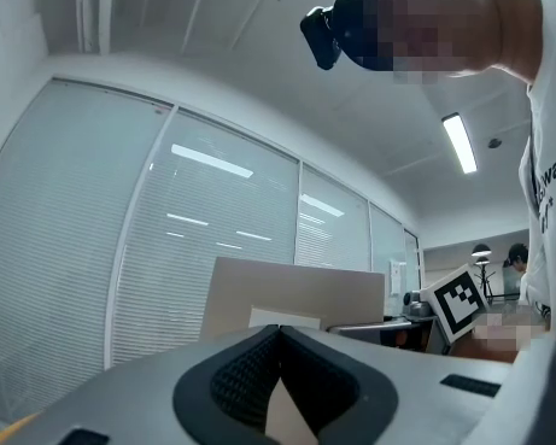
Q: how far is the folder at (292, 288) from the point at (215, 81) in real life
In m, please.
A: ~1.92 meters.
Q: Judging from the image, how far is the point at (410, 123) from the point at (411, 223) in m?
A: ~1.81 meters.
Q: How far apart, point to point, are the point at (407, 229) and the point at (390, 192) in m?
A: ~0.71 meters.
